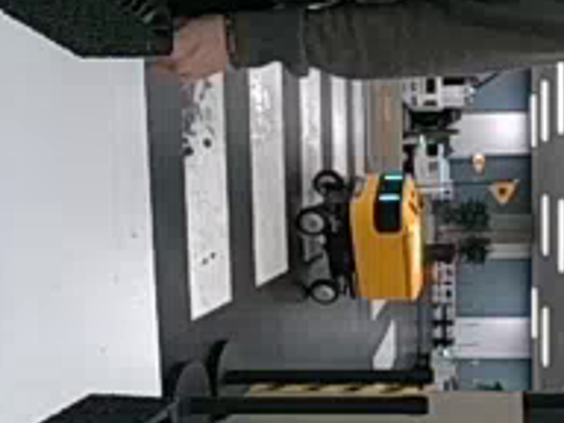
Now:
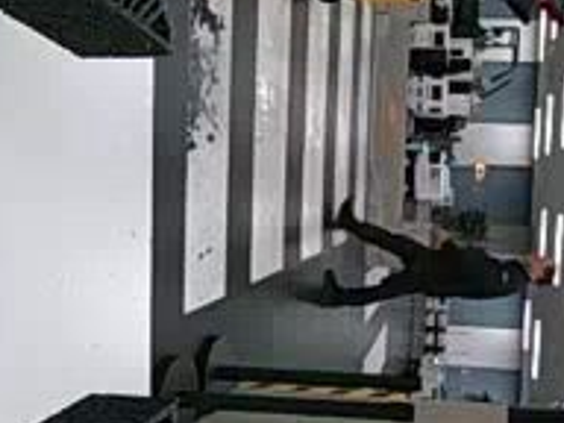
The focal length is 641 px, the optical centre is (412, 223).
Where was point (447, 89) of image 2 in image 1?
[441, 81]
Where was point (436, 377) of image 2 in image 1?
[447, 370]
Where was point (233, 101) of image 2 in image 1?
[227, 105]
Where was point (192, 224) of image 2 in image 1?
[194, 230]
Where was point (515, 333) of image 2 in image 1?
[523, 321]
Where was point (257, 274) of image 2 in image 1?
[262, 276]
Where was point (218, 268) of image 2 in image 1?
[223, 273]
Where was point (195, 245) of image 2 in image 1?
[198, 250]
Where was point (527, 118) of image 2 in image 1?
[522, 106]
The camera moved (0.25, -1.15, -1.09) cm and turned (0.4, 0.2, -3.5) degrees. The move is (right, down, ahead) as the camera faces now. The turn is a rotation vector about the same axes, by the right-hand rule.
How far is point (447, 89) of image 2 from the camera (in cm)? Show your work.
Match in image 1: (441, 81)
Lens distortion: small
Corrected for the turn = (441, 81) rotated by (-0.4, -0.2, 3.5) degrees = (447, 88)
Shift in y = 88 - 89 = -1 px, too small to triangulate
Depth ~ 929.5 cm
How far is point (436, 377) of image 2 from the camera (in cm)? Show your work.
Match in image 1: (447, 370)
Lens distortion: small
Corrected for the turn = (447, 370) rotated by (-0.4, -0.2, 3.5) degrees = (436, 376)
Shift in y = 376 - 377 = -1 px, too small to triangulate
Depth ~ 1237.5 cm
